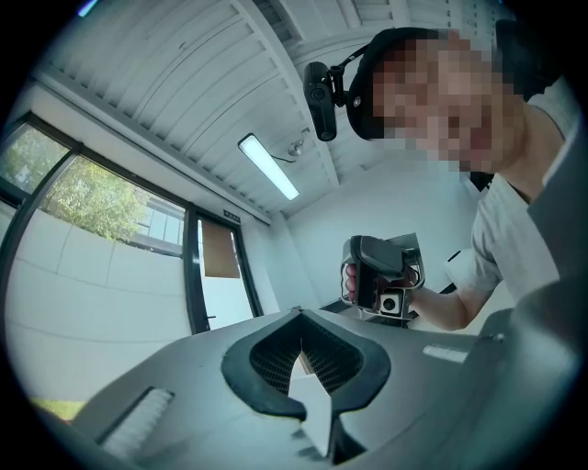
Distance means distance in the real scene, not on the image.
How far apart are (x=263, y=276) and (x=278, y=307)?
1.496 feet

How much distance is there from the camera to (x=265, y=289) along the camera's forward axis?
173.8 cm

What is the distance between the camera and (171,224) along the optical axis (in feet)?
4.05

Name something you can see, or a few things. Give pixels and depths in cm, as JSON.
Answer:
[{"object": "strip light", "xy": [271, 168], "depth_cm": 145.0}]

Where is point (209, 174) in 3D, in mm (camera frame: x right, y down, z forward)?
(-1114, -781, 1559)

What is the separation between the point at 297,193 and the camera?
194.0 cm

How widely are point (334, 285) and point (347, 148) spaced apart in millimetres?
2278

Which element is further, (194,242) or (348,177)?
(348,177)

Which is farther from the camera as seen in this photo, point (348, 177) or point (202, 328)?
point (348, 177)

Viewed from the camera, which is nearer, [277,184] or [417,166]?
[277,184]

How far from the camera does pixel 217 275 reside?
1.44 metres

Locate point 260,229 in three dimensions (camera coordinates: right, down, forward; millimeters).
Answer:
(-599, -96, 2328)

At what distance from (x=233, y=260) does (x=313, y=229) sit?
1.46 meters

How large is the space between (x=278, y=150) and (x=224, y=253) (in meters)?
1.58

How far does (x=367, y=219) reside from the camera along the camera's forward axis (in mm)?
2173

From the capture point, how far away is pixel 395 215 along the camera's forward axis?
6.562ft

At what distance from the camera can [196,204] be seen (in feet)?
5.26

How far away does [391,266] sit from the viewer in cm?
15.7
